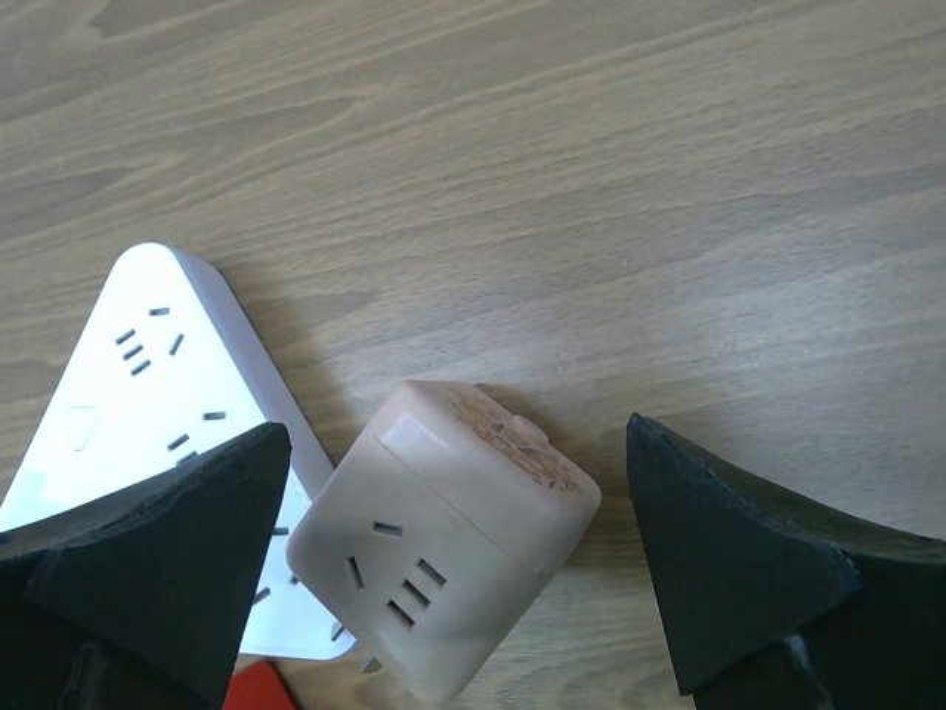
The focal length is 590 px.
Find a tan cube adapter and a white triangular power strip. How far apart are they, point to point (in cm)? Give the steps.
Tan cube adapter: at (451, 511), depth ≈ 13.1 cm
White triangular power strip: at (169, 376), depth ≈ 19.0 cm
Difference across the image ≈ 9.9 cm
Depth difference = 19.0 - 13.1 = 5.9 cm
Total distance = sqrt(difference across the image^2 + depth difference^2) = sqrt(9.9^2 + 5.9^2) = 11.5 cm
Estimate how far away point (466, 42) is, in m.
0.199
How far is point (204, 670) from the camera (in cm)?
10.5
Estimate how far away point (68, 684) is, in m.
0.071
